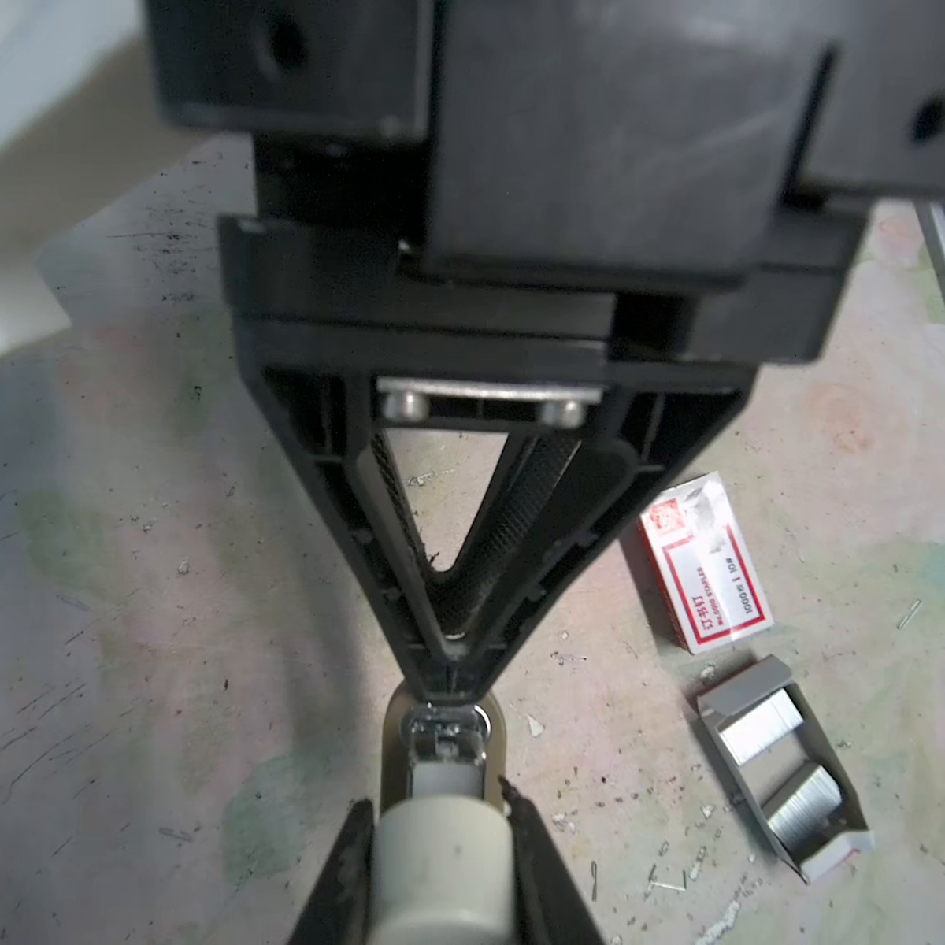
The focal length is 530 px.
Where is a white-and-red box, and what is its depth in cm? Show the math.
Location: (718, 602)
Opposite edges: (661, 580), (745, 548)
Apparent span = sqrt((745 - 661)^2 + (580 - 548)^2) = 90 px
Actual span ≈ 3.0 cm
Depth = focal length * actual span / apparent span = 530 * 3.0 / 90 = 17.7 cm
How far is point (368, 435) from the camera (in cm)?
6.7
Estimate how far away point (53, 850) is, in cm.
18.6
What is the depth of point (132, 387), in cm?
19.7
